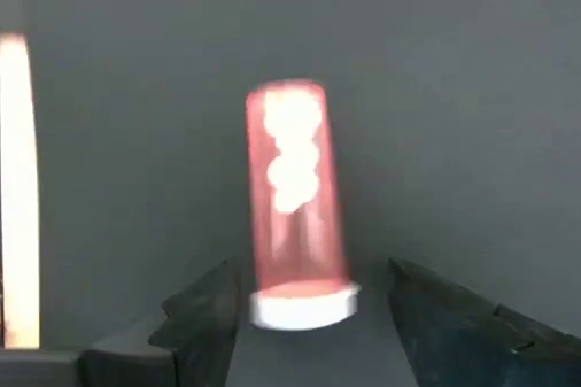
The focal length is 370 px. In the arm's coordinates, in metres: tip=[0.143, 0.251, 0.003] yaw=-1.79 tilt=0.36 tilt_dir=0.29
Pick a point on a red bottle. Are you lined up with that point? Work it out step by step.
Red bottle: at (296, 201)
Going straight down, the gripper lands at: (312, 272)
Gap right in the image: about -0.005 m
Gap up in the image: about 0.020 m
Image right, in the arm's axes = (cos(yaw), sin(yaw)) = (cos(-1.79), sin(-1.79)) = (-0.217, -0.976)
Image up, in the arm's axes = (-sin(yaw), cos(yaw)) = (0.976, -0.217)
Move = gap right * image right + gap up * image up = -0.005 * (-0.217, -0.976) + 0.020 * (0.976, -0.217) = (0.021, 0.001) m
New position = tip + move = (0.143, 0.251) + (0.021, 0.001) = (0.164, 0.252) m
Distance to move = sqrt(0.021^2 + 0.001^2) = 0.021 m
Lined up (within 0.02 m)? 0.021 >= 0.02, so no
